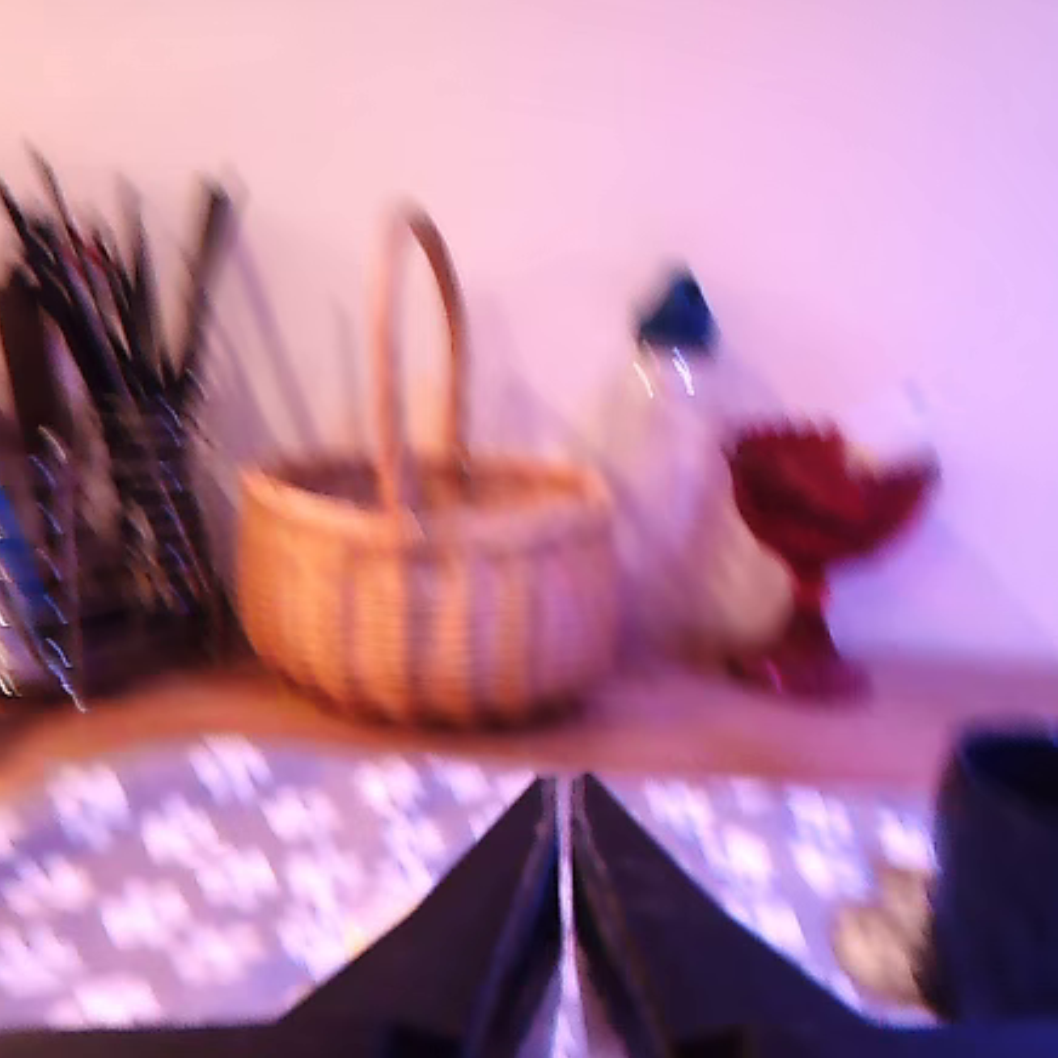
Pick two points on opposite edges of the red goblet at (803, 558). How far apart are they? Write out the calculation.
Real size ≈ 16.3 cm
Endpoints: (764, 685), (841, 435)
Size in pixels = sqrt((841 - 764)^2 + (685 - 435)^2) = 262 px
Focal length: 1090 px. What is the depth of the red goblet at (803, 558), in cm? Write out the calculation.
Distance from the camera = focal length * real size / size in pixels = 1090 * 16.3 / 262 = 67.8 cm
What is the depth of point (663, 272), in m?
0.689
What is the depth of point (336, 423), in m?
0.732
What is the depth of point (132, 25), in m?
0.651
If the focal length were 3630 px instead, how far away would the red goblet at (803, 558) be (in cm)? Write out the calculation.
Distance from the camera = focal length * real size / size in pixels = 3630 * 16.3 / 262 = 225.8 cm
